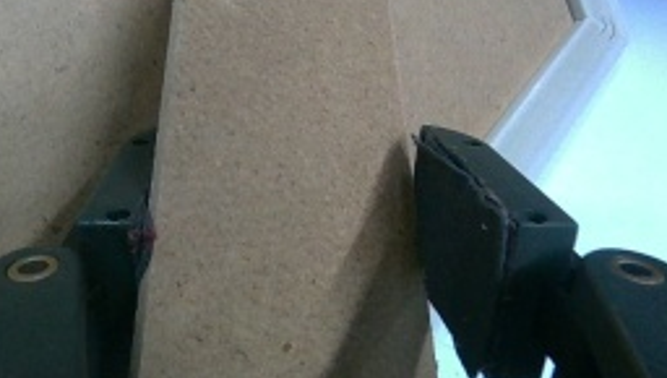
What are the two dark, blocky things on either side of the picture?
They are the fingers of a gripper.

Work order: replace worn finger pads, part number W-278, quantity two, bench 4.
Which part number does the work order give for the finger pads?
The part number is W-278.

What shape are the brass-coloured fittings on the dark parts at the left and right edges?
Round, like rings

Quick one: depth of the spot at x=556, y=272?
8 cm

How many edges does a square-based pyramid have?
Eight edges

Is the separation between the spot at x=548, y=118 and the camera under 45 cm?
yes

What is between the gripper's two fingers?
A brown fibreboard-like piece

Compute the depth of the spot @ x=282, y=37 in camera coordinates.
10 cm

